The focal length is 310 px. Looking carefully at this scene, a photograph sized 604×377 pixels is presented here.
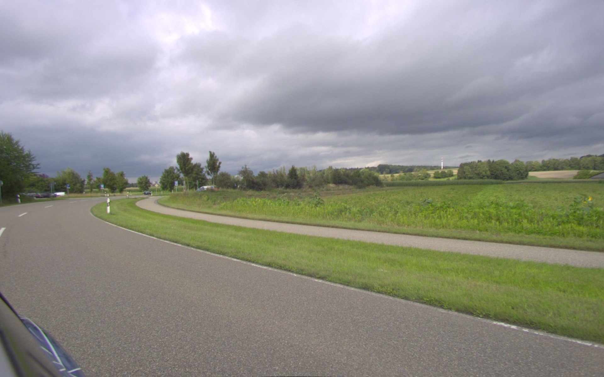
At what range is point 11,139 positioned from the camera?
4349 centimetres

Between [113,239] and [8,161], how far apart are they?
149 ft

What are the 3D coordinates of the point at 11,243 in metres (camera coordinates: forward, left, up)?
(9.59, 8.73, -1.68)

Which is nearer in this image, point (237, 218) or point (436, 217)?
point (436, 217)

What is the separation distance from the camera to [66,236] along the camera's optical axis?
37.0ft

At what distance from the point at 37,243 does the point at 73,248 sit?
2.01 meters

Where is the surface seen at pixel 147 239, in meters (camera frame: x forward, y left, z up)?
(10.48, 5.00, -1.69)

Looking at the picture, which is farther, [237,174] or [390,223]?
[237,174]

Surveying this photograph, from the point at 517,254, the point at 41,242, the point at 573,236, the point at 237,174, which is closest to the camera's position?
the point at 517,254

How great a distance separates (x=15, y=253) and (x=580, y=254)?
1396 cm

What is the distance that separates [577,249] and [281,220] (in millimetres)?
11436

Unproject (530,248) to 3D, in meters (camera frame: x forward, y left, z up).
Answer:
(8.19, -6.08, -1.54)

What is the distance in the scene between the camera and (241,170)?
6501cm

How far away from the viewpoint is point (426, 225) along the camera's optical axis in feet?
38.1

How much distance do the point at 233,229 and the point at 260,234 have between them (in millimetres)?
2099

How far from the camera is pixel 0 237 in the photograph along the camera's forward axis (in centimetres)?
1114

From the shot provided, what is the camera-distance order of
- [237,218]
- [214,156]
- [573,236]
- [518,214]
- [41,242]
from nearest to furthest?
1. [573,236]
2. [41,242]
3. [518,214]
4. [237,218]
5. [214,156]

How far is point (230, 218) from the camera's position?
19025mm

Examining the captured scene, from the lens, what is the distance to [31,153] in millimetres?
45019

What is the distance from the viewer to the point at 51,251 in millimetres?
8261

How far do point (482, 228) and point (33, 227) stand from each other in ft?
61.5

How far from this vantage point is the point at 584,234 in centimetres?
867

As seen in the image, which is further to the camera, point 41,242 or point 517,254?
point 41,242
